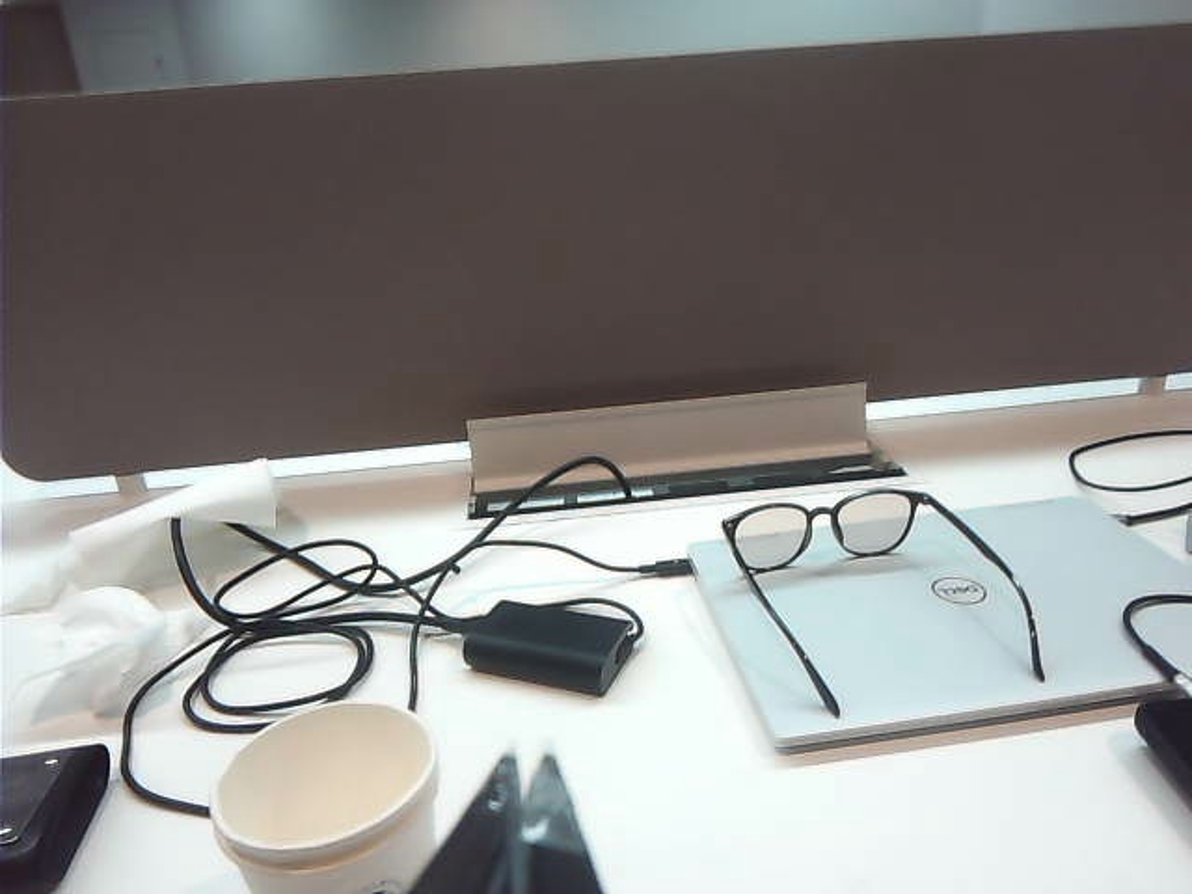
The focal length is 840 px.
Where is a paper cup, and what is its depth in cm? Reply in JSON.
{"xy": [326, 805], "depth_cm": 31.3}
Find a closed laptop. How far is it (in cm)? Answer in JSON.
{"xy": [948, 623], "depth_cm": 49.5}
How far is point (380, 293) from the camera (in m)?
0.75
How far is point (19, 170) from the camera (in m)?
0.68
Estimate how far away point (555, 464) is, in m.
0.78
